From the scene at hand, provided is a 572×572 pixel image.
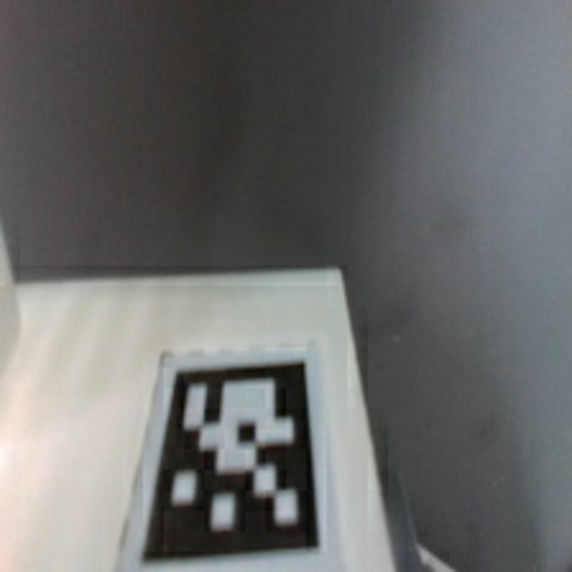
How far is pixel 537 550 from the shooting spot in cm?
18.0

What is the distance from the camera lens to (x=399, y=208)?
135 millimetres

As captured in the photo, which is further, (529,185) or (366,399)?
(366,399)

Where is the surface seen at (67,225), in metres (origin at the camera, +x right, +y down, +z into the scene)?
(-0.079, -0.011, 0.145)

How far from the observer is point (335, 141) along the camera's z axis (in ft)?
0.425

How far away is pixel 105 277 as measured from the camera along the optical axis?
15.0 centimetres

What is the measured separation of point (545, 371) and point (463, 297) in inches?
1.50

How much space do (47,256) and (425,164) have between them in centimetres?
13.5

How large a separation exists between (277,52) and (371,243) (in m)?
0.048

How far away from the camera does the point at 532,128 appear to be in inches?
4.91

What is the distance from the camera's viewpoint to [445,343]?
150 millimetres

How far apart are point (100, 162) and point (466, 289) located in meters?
0.129

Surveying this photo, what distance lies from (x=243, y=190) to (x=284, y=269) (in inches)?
0.86

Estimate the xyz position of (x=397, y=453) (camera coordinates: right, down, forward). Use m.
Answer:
(0.045, 0.040, 0.168)

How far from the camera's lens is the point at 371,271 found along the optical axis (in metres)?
0.143

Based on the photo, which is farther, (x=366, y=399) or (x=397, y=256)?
(x=366, y=399)

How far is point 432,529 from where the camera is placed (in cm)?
18.1

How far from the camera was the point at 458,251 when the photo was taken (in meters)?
0.139

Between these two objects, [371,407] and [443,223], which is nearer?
[443,223]

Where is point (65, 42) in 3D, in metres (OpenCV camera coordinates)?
(-0.070, -0.042, 0.125)

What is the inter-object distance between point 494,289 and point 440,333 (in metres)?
0.020
